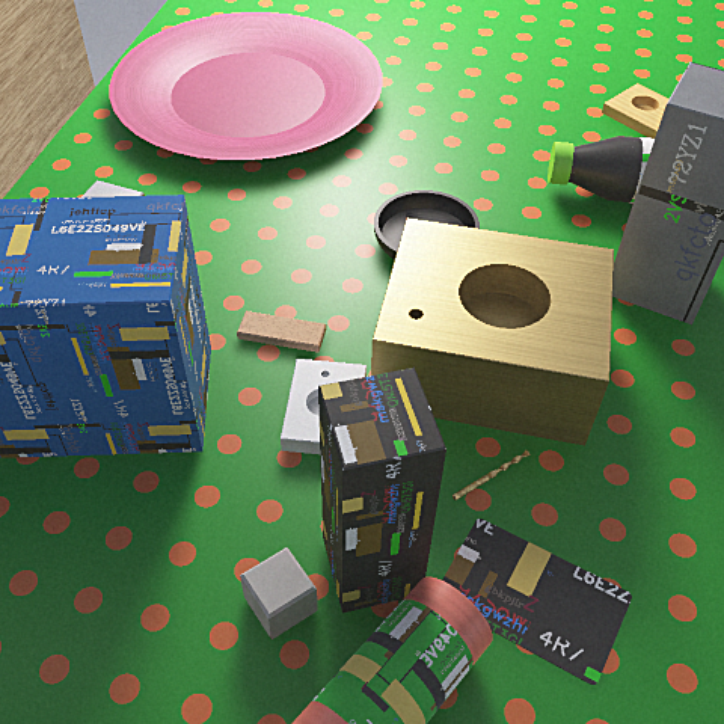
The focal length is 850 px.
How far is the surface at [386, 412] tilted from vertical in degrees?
90 deg
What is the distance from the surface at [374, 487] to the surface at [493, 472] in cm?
15.2 cm
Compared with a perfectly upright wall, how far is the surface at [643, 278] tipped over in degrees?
0 deg
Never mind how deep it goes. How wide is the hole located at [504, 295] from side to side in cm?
5.2 cm
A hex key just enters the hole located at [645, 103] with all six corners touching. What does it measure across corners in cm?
2.3 cm
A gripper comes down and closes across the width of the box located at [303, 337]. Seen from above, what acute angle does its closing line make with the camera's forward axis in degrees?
12 deg
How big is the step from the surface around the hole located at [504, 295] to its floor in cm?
2.4 cm
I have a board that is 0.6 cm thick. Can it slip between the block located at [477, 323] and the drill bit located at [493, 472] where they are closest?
Yes
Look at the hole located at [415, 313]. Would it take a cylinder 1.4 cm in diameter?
No
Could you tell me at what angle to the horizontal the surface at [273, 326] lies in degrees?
0 deg
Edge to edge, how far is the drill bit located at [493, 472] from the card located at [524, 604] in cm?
1.5 cm
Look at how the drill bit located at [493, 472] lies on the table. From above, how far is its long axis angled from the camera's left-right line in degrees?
34 deg
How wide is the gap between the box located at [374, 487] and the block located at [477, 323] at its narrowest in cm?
7.4 cm
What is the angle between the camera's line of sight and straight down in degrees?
41 deg
